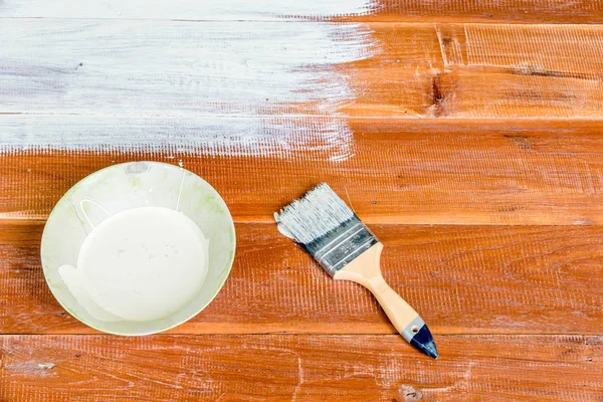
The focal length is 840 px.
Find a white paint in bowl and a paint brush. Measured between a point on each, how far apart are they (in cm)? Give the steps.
White paint in bowl: at (128, 242), depth ≈ 87.7 cm
Paint brush: at (351, 255), depth ≈ 87.8 cm
Difference across the image ≈ 23.5 cm
Depth difference = 87.8 − 87.7 = 0.1 cm
Straight-line distance = √(difference across the image² + depth difference²) = √(23.5² + 0.1²) = 23.5 cm
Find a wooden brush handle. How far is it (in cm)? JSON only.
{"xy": [379, 287], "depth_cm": 86.9}
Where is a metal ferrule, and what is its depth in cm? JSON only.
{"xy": [342, 245], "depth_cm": 88.5}
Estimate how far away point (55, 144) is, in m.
0.95
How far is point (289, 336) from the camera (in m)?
0.87
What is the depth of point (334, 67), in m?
1.02
